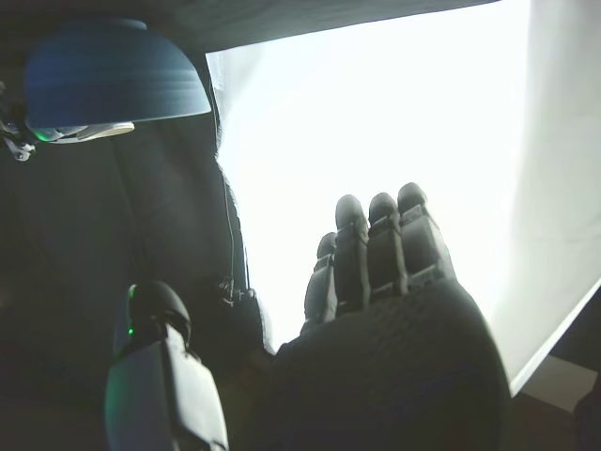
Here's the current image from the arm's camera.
### Which one is closer up, point (307, 169) or point (105, 241)? Answer in a sentence.
Point (307, 169) is closer.

### camera to point (96, 294) longer than camera to point (302, 85)?
Yep.

### Which lies at a shorter distance from the camera: point (301, 235) or point (384, 48)? Answer in a sentence.
Point (384, 48) is closer.

### How far are point (105, 241) and point (302, 85) from each other? Answer in a sentence.
My estimate is 47.5cm.

### What's the distance from my viewpoint to point (500, 129)? Answer in a sentence.
It's 26.0cm away.

### Distance of point (307, 169) relative to point (96, 294)? Tell me briefly.
48.1cm or so.

